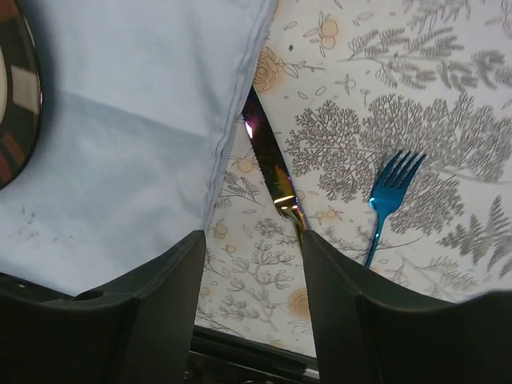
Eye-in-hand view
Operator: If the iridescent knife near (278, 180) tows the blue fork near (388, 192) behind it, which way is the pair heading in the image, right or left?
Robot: left
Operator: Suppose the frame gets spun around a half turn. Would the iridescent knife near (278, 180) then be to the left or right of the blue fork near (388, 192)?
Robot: right
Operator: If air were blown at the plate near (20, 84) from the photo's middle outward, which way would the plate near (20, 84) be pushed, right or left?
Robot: left
